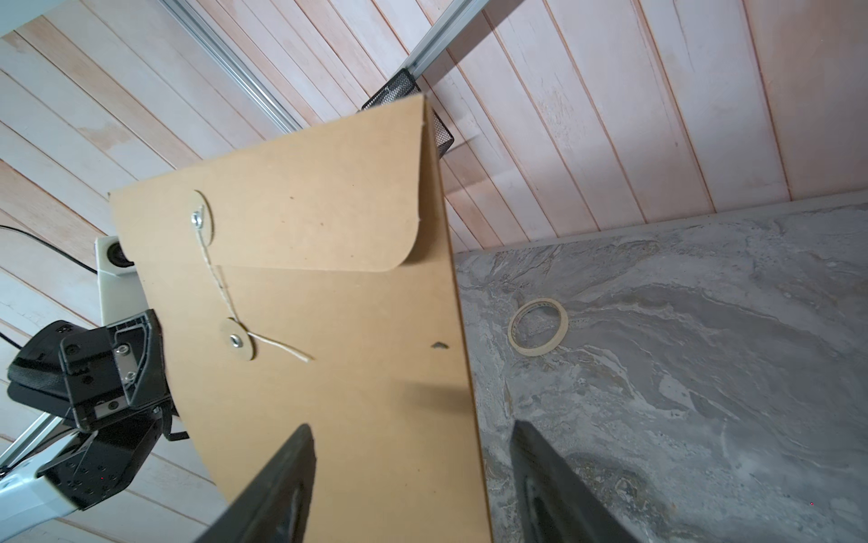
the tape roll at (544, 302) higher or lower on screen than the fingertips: higher
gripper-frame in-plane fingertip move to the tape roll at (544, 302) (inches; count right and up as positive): 7.9, -6.9
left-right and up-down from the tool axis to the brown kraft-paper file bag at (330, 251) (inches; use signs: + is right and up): -1.2, 1.8
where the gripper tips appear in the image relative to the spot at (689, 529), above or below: above
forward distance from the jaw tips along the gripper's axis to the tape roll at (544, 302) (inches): 13.8
